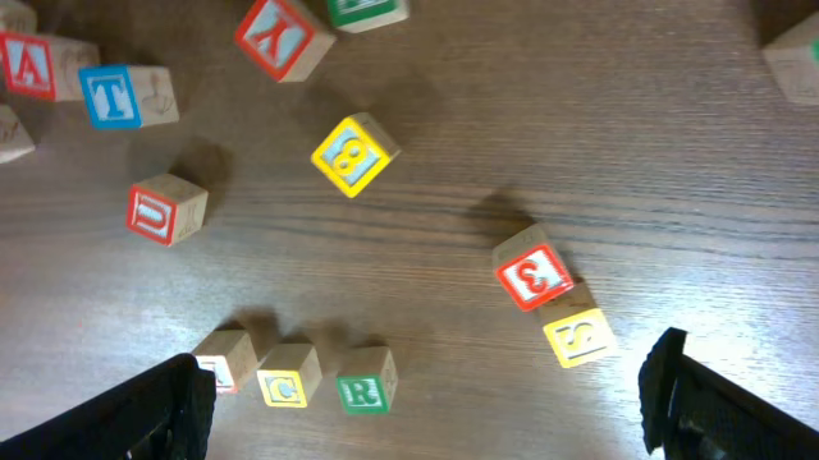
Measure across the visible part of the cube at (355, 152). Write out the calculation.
Real span ≈ 3.0 cm
Opposite edges: (333, 130), (376, 174)
Span in the image = √((376 − 333)² + (174 − 130)²) = 62 px
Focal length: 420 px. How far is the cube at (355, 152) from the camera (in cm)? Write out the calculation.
Depth = focal length × real span ÷ span in the image = 420 × 3.0 ÷ 62 = 20.3 cm
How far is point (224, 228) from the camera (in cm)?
27.0
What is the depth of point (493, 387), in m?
0.28
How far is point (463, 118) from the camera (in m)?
0.22
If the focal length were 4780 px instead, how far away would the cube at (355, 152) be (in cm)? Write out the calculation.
Depth = focal length × real span ÷ span in the image = 4780 × 3.0 ÷ 62 = 231.3 cm
